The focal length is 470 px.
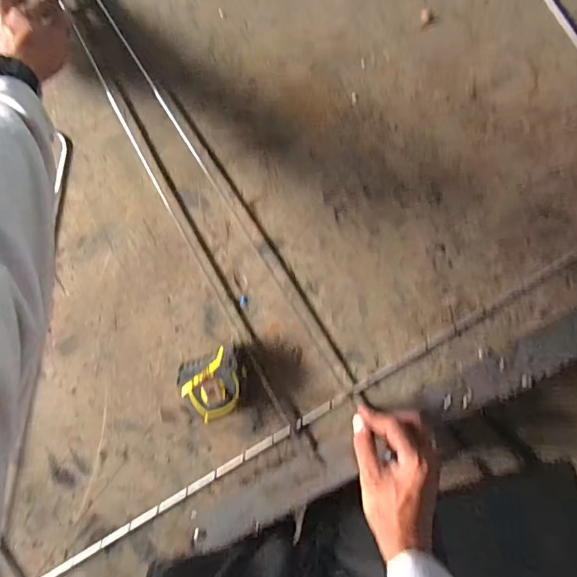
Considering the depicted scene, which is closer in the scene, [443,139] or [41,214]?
[41,214]

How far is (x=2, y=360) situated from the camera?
0.733 ft

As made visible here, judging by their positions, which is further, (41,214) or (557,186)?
(557,186)

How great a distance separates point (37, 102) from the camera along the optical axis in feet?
1.268

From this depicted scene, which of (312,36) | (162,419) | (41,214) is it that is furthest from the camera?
(162,419)

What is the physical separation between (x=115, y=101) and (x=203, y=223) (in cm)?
17.9

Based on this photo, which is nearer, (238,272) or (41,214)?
(41,214)

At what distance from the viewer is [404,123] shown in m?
0.529

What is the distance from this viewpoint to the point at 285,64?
0.511 metres

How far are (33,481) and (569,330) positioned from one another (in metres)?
0.641

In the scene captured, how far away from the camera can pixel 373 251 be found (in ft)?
1.802

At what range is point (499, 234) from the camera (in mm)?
551

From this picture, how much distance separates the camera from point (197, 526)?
0.577m

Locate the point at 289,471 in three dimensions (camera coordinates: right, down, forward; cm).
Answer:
(-0.4, 19.9, 57.1)

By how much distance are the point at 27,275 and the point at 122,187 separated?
26.4 cm

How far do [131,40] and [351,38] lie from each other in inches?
10.28

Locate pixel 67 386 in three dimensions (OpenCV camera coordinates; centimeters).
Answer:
(-26.0, 11.0, 54.8)

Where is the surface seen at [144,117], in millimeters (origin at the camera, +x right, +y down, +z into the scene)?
(-172, -202, 511)

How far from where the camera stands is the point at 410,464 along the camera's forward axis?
1.688 feet

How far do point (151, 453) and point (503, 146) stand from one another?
0.537m

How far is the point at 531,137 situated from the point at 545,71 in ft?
0.255

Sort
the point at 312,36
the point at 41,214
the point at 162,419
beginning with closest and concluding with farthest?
the point at 41,214 < the point at 312,36 < the point at 162,419

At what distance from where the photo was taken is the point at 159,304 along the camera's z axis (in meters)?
0.542
